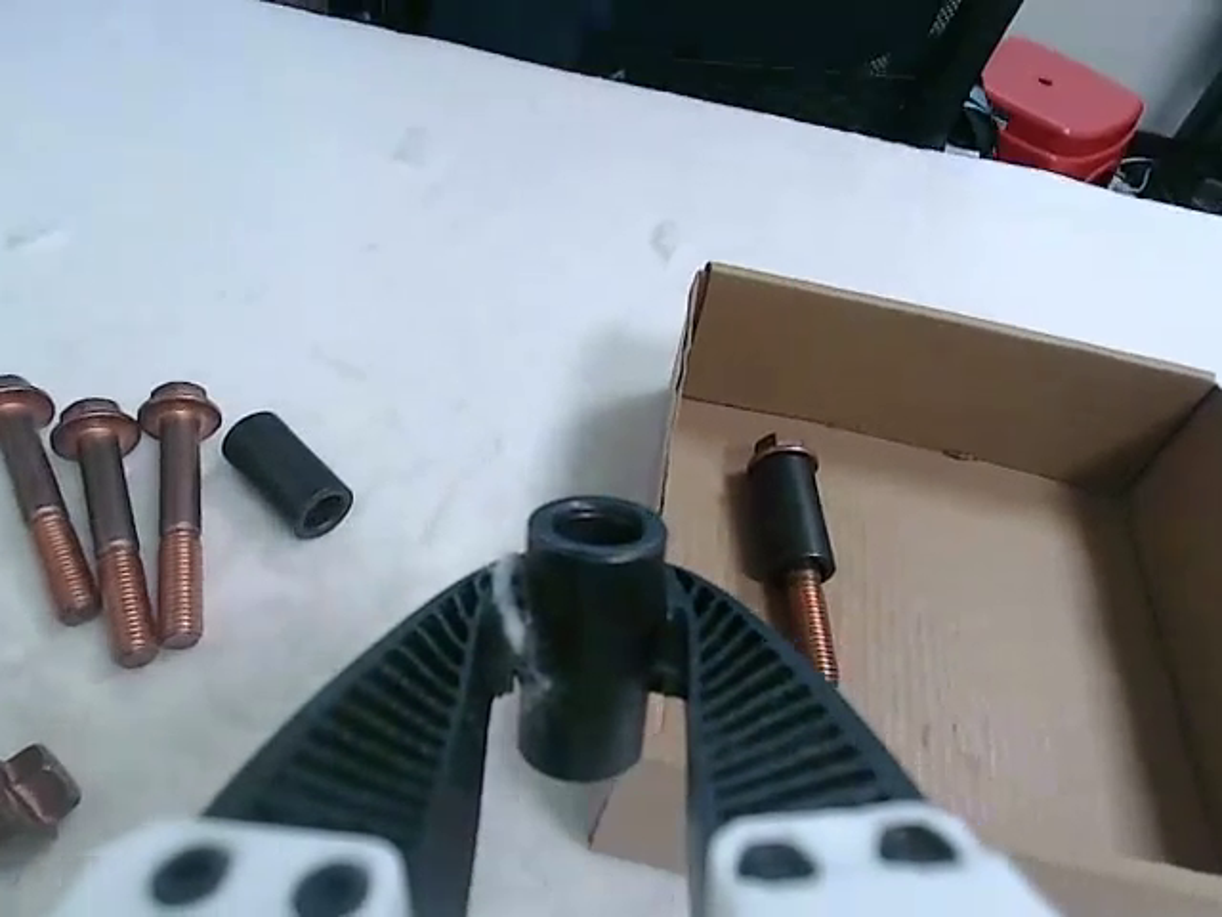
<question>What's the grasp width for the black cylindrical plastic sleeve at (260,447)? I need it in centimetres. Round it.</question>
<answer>I'd estimate 2 centimetres.</answer>
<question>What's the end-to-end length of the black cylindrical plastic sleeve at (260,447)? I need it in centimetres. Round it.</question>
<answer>4 centimetres, roughly.</answer>
